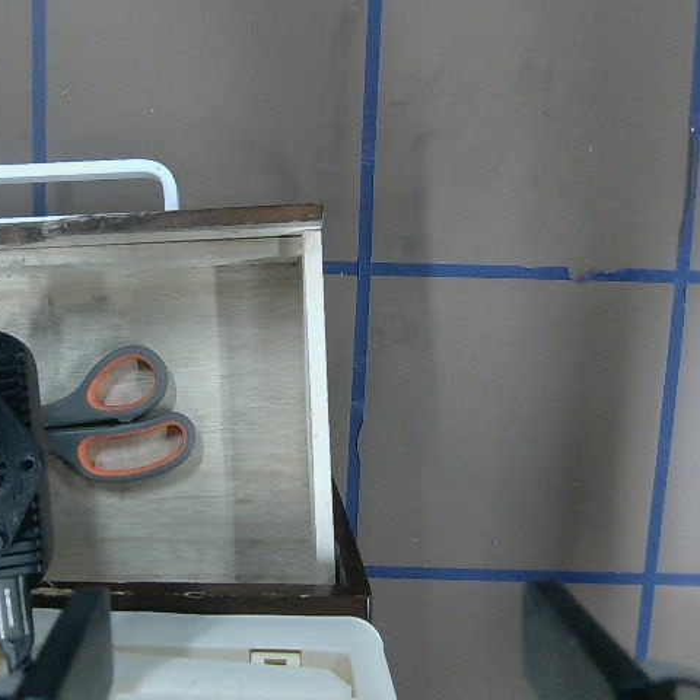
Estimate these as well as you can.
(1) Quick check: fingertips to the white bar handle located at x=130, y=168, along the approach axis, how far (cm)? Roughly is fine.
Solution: 23 cm
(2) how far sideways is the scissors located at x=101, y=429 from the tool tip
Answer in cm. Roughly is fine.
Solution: left by 10 cm
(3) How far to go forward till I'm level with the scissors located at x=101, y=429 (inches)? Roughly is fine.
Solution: 9 in
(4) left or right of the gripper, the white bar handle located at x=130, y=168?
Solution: left
